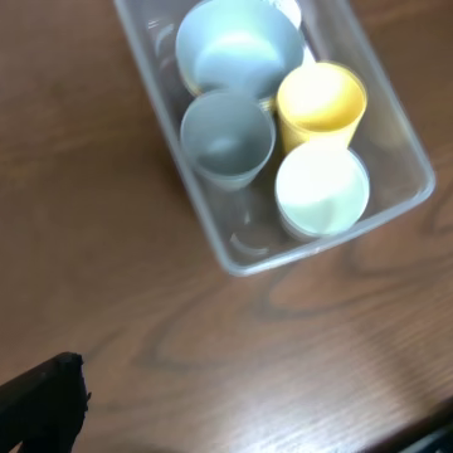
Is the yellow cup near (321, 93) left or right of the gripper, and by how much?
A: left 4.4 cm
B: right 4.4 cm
B: right 4.4 cm
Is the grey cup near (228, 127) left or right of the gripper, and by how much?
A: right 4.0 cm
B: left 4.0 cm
B: left 4.0 cm
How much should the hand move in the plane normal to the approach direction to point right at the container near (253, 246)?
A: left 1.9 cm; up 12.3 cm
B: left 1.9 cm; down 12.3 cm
B: left 1.9 cm; down 12.3 cm
